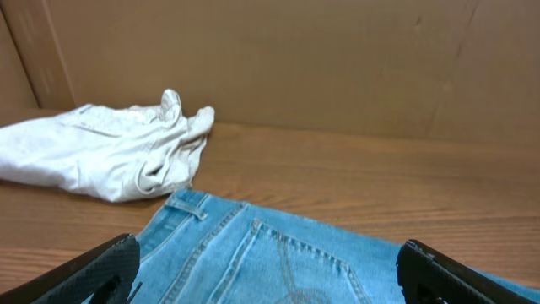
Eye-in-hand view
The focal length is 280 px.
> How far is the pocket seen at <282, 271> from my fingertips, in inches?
7.7in
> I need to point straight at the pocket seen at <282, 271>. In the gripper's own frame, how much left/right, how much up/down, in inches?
right by 0.5in; down by 6.0in
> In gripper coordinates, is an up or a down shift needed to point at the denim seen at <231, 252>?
down
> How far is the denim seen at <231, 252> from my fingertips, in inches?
7.7in
